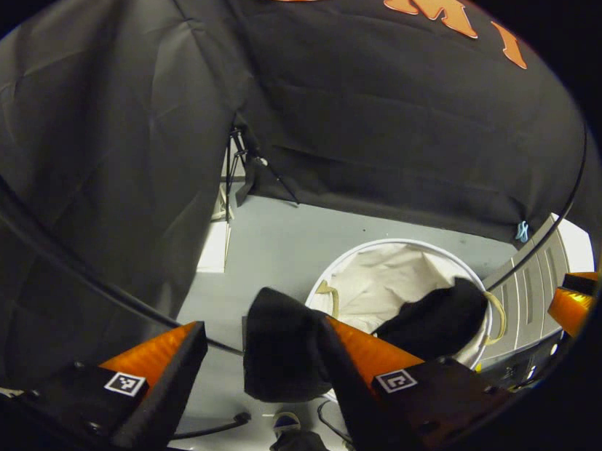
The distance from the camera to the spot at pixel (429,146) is 74.9 centimeters.
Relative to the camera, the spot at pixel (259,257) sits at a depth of 100.5 centimeters.
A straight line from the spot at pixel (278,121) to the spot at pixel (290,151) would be 15.4 centimeters long.
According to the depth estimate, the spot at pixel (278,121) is 79.1 centimeters from the camera.
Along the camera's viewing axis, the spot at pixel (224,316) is 86.6 centimeters out.
